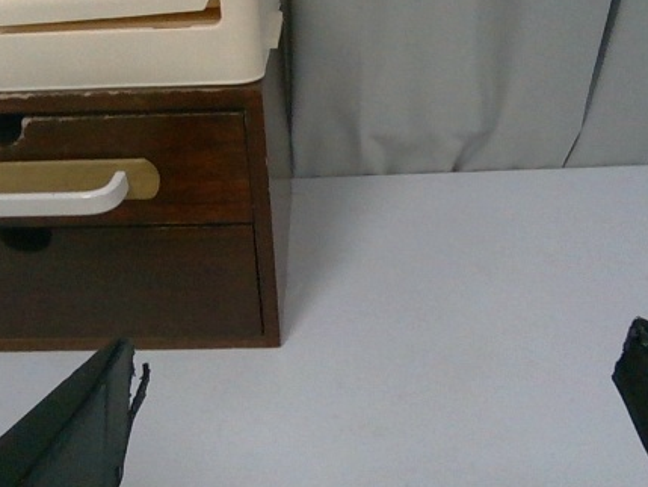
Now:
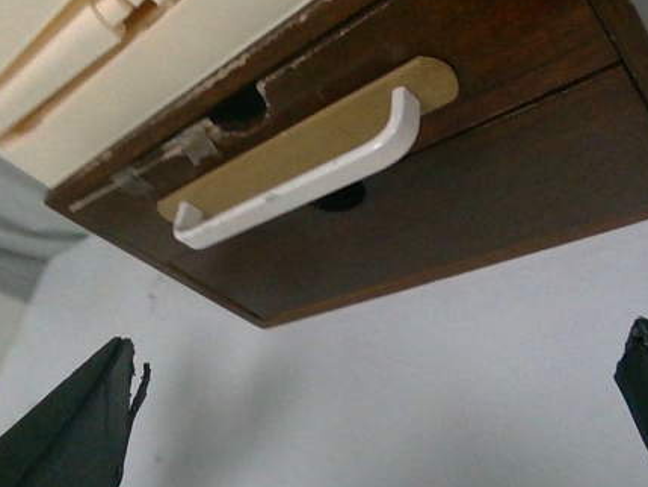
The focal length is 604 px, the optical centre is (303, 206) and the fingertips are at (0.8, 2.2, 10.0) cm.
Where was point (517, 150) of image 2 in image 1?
[172, 256]
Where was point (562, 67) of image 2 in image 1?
[221, 210]
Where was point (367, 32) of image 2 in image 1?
[122, 125]
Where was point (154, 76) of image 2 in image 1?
out of view
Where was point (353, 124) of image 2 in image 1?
[75, 180]
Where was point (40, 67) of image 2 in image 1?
out of view
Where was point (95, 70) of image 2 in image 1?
out of view
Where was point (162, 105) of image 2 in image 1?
out of view
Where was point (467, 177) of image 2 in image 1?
[130, 263]
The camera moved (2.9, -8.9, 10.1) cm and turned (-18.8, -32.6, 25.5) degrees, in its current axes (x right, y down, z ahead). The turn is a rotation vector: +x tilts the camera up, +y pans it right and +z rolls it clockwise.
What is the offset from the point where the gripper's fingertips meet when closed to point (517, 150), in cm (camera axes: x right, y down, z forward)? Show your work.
In image 1: (172, 256)
Lens distortion: small
With the camera's turn undone = (172, 256) rotated by (18.8, 32.6, -25.5) degrees = (509, 27)
Shift in y = 27 − 150 = -123 px
Pixels from centre = 27 − 206 = -179 px
Depth = (focal length × move down − pixels from centre × move ahead) / shift = (604 × (-8.9) − (-179) × 10.1) / (-123) = (-5375.6 − (-1807.9)) / (-123) = -3567.7 / (-123) = 29.0 cm
Right of the camera = (x − centre x) × depth / focal length = (517 − 303) × 29.0 / 604 = 10.3 cm
Down from the camera = (y − centre y) × depth / focal length = (150 − 206) × 29.0 / 604 = -2.7 cm
Offset = (right, down, depth) − fingertips = (10.3, -2.7, 29.0) − (0.8, 2.2, 10.0) = (9.5, -4.9, 19.0) cm
Between the fingers? no
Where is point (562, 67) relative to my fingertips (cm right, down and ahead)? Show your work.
In image 1: (221, 210)
Lens distortion: small
With the camera's turn undone = (221, 210) rotated by (18.8, 32.6, -25.5) degrees = (540, -47)
Shift in y = -47 − 67 = -114 px
Pixels from centre = -47 − 206 = -253 px
Depth = (focal length × move down − pixels from centre × move ahead) / shift = (604 × (-8.9) − (-253) × 10.1) / (-114) = (-5375.6 − (-2555.3)) / (-114) = -2820.3 / (-114) = 24.7 cm
Right of the camera ≈ 10.7 cm
Down from the camera ≈ -5.8 cm
Offset = (right, down, depth) − fingertips = (10.7, -5.8, 24.7) − (0.8, 2.2, 10.0) = (9.9, -8.0, 14.7) cm
Between the fingers? no
